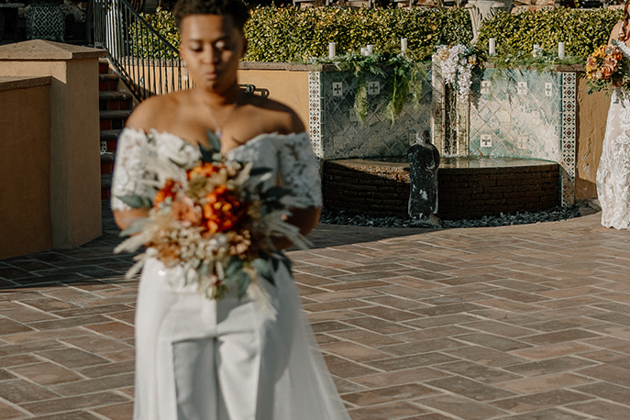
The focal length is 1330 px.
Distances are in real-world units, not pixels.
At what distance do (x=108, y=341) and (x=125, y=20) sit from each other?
7929 millimetres

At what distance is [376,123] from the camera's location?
38.2ft

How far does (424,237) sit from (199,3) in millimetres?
6457

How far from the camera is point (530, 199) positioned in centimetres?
1088

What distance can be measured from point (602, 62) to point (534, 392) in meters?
4.76

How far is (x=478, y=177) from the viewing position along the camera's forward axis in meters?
10.7

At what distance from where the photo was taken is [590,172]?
11.3 meters

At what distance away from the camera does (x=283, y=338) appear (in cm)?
375

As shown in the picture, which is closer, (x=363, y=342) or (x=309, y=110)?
(x=363, y=342)

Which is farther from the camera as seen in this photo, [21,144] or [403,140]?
[403,140]

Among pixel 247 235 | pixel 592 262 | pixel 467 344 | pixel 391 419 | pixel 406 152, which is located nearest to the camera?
pixel 247 235

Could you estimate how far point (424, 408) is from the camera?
5513 millimetres

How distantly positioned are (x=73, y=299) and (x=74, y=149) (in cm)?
202

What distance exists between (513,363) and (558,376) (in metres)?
0.30

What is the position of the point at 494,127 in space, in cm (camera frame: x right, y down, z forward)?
(157, -71, 1153)

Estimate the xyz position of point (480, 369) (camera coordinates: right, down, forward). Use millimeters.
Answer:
(758, 729, 6112)

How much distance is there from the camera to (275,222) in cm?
359

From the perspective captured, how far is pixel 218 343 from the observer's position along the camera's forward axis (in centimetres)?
368

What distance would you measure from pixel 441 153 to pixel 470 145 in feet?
0.88

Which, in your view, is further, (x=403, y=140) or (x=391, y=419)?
(x=403, y=140)

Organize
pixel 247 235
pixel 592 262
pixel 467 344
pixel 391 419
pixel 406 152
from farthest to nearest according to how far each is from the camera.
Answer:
1. pixel 406 152
2. pixel 592 262
3. pixel 467 344
4. pixel 391 419
5. pixel 247 235

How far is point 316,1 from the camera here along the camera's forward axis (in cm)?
1949

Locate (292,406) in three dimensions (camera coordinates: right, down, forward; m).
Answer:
(-0.06, 0.58, 3.94)
